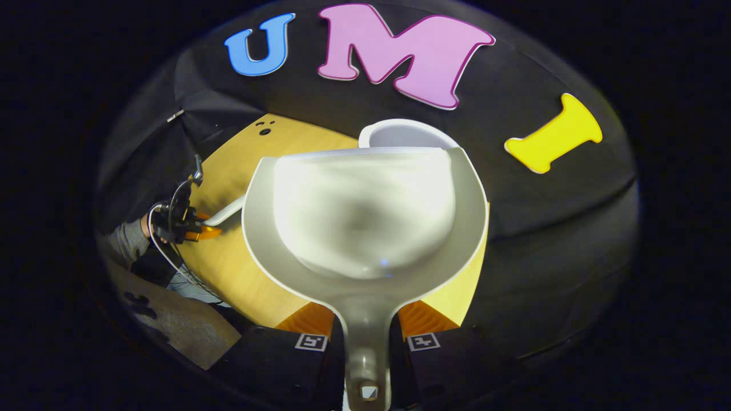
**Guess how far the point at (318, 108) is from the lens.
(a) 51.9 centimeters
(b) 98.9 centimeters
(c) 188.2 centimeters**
(a)

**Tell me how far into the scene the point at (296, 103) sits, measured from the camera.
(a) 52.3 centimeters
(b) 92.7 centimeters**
(a)

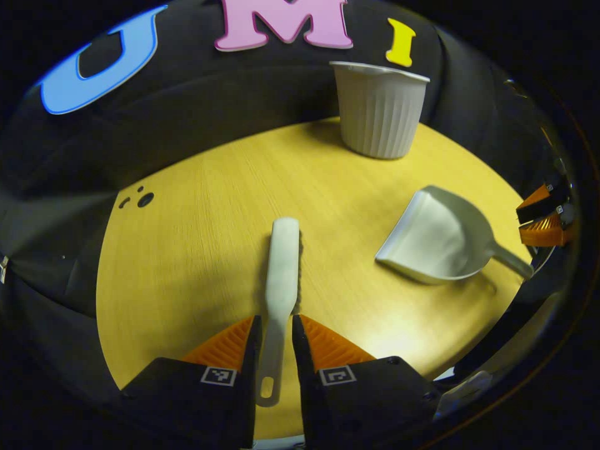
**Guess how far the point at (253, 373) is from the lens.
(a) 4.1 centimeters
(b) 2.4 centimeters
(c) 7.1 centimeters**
(c)

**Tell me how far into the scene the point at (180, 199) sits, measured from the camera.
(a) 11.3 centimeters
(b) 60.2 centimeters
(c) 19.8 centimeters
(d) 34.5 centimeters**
(d)

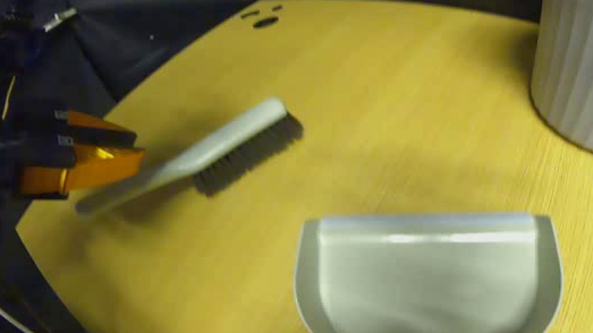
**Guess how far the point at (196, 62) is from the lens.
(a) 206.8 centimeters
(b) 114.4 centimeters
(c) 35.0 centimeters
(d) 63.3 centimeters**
(d)

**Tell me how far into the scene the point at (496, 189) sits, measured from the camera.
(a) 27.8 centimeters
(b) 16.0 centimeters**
(a)

